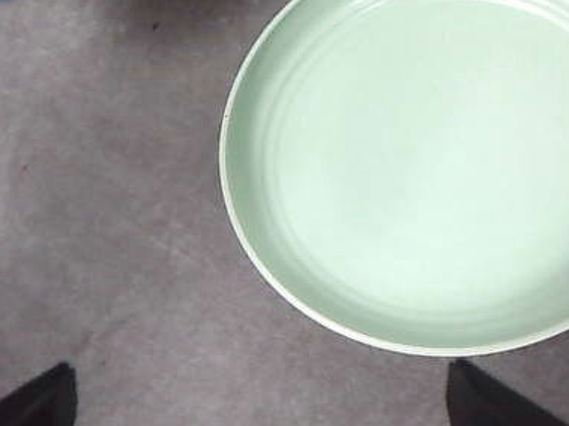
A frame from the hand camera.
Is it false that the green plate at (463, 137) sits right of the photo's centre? no
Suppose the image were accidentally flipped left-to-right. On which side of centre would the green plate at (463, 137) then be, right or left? left
